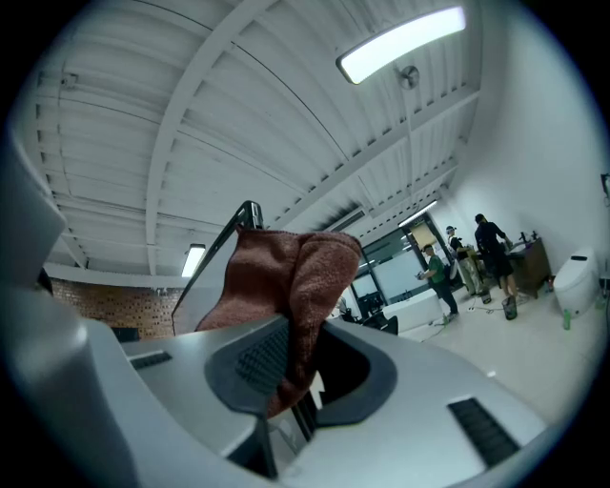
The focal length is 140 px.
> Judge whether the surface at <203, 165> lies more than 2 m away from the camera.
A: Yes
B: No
B
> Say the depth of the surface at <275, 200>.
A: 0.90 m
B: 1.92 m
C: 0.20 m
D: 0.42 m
B
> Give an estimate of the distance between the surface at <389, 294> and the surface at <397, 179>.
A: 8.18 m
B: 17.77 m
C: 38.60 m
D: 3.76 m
D
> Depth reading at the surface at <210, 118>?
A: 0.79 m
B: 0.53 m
A
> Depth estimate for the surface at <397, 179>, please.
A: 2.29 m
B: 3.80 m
A
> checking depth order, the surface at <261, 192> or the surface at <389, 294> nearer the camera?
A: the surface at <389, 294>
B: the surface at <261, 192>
B
